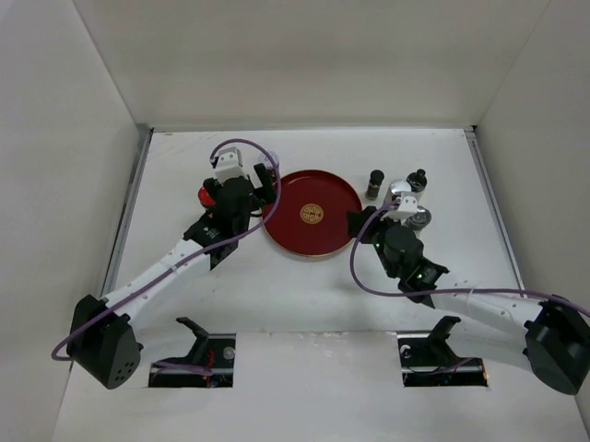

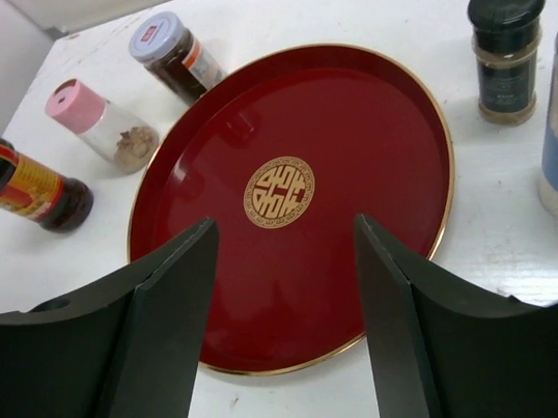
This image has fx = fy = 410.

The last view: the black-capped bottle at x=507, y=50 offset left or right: Right by 0.134 m
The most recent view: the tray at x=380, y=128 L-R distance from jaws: Right by 0.077 m
